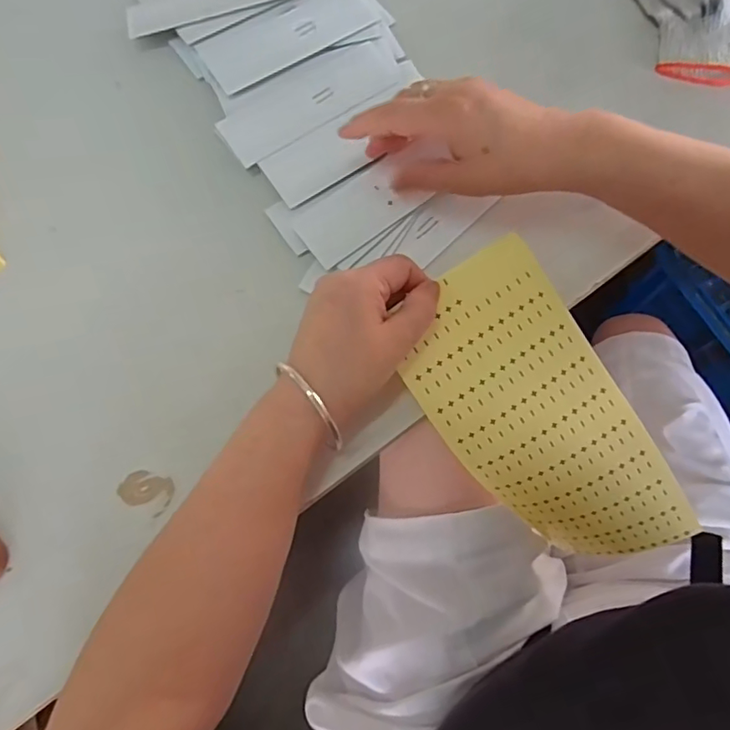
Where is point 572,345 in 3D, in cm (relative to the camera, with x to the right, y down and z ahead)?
(13.6, -1.3, 34.9)

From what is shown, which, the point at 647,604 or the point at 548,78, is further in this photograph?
the point at 548,78

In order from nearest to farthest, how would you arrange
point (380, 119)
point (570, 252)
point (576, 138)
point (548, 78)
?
1. point (576, 138)
2. point (380, 119)
3. point (570, 252)
4. point (548, 78)

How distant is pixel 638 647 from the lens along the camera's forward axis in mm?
292

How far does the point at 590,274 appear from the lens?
15.55 inches

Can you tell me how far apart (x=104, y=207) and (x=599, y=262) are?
36.6 cm

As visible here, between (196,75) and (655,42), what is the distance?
14.31 inches

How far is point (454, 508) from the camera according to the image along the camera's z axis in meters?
0.39

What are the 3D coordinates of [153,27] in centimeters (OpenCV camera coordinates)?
(-16.1, -26.1, 44.3)

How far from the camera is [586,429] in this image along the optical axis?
0.35m

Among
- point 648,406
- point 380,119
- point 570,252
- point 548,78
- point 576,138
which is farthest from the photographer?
point 648,406

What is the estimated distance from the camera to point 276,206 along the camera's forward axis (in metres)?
0.40

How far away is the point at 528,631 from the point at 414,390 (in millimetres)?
210

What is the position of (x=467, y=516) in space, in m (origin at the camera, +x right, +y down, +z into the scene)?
(0.073, 0.106, 0.386)

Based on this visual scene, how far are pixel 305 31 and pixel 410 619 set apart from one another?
0.45m

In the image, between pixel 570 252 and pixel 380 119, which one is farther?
pixel 570 252

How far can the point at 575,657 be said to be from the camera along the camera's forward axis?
31.4 centimetres

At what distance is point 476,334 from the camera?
346 millimetres

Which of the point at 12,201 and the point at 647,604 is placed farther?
the point at 12,201

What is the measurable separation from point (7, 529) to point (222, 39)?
371mm

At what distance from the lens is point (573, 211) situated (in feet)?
1.27

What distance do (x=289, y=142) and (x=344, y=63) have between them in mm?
79

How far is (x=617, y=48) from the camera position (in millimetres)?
430
